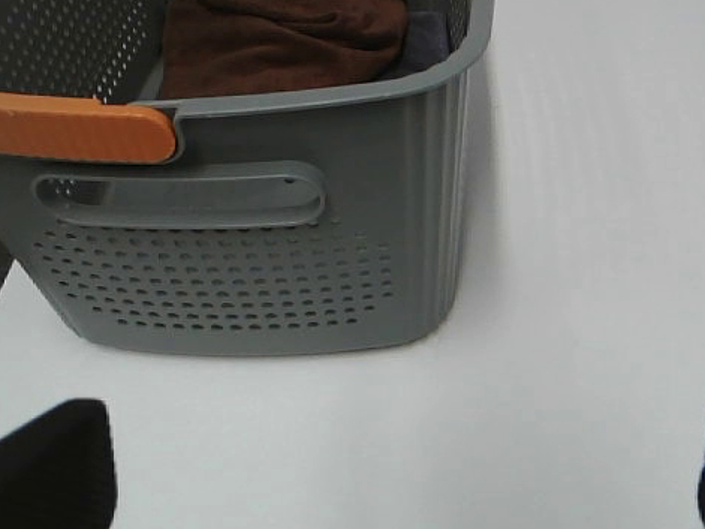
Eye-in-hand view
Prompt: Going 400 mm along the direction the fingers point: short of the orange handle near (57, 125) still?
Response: no

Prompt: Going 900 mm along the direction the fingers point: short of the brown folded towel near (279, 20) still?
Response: no

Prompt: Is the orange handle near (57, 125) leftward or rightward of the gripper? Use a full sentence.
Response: To center on the orange handle near (57, 125), the arm must translate left.

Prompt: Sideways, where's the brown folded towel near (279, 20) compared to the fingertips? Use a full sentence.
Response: Seen from the wrist camera, the brown folded towel near (279, 20) is offset from the fingertips by 82 mm left.

